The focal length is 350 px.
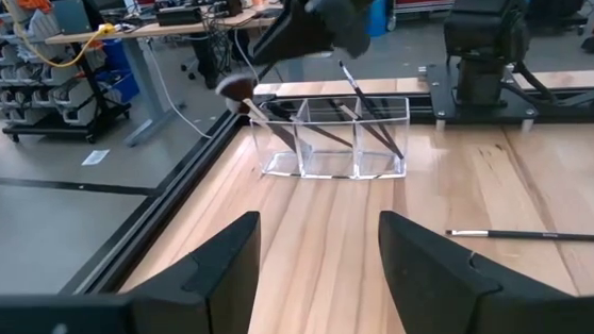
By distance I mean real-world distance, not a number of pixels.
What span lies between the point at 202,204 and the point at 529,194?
1.184 feet

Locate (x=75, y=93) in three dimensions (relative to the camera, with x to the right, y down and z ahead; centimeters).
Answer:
(-160.6, -53.5, 244.3)

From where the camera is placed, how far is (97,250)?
162.3 cm

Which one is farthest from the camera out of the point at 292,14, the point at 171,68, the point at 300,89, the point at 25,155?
the point at 171,68

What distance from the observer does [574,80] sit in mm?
542

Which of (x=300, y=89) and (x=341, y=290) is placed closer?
(x=341, y=290)

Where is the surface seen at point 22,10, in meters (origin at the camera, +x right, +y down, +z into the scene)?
(-1.697, -0.972, 2.082)

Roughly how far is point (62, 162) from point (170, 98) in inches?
40.01

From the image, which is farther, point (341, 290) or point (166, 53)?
point (166, 53)

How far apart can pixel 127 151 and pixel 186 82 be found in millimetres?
1224

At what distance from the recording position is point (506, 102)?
46.6 cm

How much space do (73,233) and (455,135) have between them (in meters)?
1.917

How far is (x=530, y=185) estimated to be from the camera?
1.206 ft

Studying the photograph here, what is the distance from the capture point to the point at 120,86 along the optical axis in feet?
9.549

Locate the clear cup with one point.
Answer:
(332, 135)

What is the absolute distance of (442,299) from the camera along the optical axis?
7.0 cm

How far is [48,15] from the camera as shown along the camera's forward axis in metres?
2.100

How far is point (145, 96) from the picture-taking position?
8.645ft
